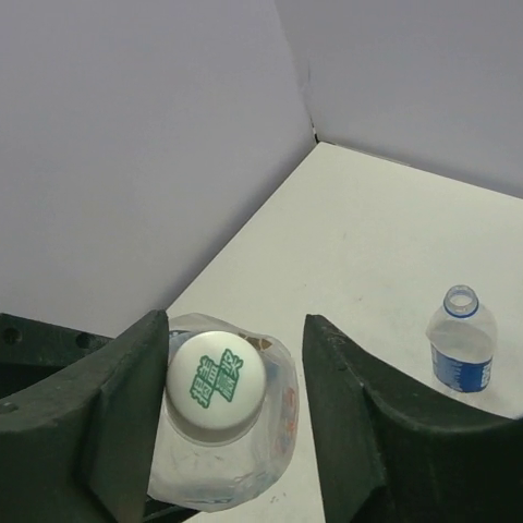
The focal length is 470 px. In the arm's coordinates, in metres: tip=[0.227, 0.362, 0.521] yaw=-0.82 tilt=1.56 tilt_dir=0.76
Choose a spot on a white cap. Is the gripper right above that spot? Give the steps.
White cap: at (217, 373)
Going straight down, the gripper lands: below the image
Error right in the image ≈ -0.004 m
Error up in the image ≈ -0.019 m (as if seen from straight overhead; perspective puts the point's pixel above the landing spot)
Image right, in the arm's axes = (cos(yaw), sin(yaw)) = (cos(-0.82), sin(-0.82)) = (0.682, -0.731)
Image up, in the arm's axes = (-sin(yaw), cos(yaw)) = (0.731, 0.682)
Move = error right × image right + error up × image up = -0.004 × (0.682, -0.731) + (-0.019) × (0.731, 0.682) = (-0.017, -0.010) m
New position = tip + move = (0.227, 0.362) + (-0.017, -0.010) = (0.210, 0.352) m
Distance to move = √((-0.017)² + (-0.010)²) = 0.01972 m
Lined up (within 0.02 m)? 0.01972 < 0.02, so yes
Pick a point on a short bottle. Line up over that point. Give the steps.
Short bottle: at (463, 327)
Going straight down, the gripper lands: below the image
Error right in the image ≈ 0.113 m
Error up in the image ≈ 0.157 m
Image right, in the arm's axes = (cos(yaw), sin(yaw)) = (cos(-0.82), sin(-0.82)) = (0.682, -0.731)
Image up, in the arm's axes = (-sin(yaw), cos(yaw)) = (0.731, 0.682)
Move = error right × image right + error up × image up = 0.113 × (0.682, -0.731) + 0.157 × (0.731, 0.682) = (0.192, 0.024) m
New position = tip + move = (0.227, 0.362) + (0.192, 0.024) = (0.419, 0.386) m
Distance to move = √(0.192² + 0.024²) = 0.193 m
Lined up to begin with (within 0.02 m)? 0.193 ≥ 0.02, so no
